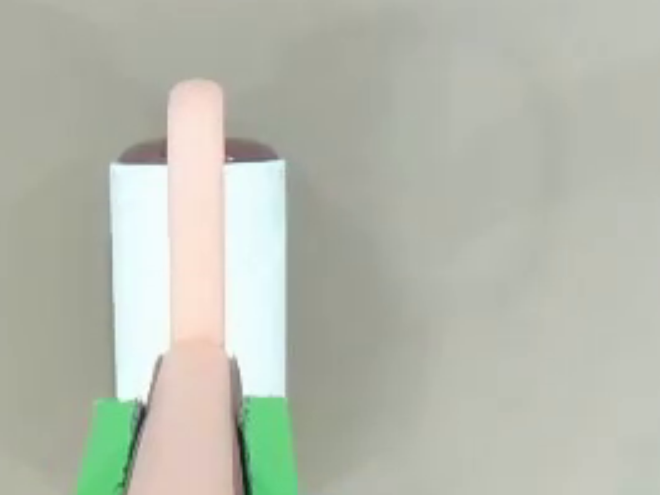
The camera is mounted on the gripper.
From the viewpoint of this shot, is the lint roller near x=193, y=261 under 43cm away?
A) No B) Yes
B) Yes
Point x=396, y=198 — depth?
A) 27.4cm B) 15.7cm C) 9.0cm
A) 27.4cm
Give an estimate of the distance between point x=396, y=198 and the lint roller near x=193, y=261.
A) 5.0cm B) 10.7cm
B) 10.7cm
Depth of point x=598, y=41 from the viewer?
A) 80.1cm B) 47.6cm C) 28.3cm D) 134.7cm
C) 28.3cm
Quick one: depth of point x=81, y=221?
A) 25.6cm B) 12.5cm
A) 25.6cm
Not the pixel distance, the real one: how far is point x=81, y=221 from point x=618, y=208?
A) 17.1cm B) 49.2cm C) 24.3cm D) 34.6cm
A) 17.1cm
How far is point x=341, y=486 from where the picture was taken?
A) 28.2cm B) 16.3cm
A) 28.2cm
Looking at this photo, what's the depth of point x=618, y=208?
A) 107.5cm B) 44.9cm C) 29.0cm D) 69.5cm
C) 29.0cm
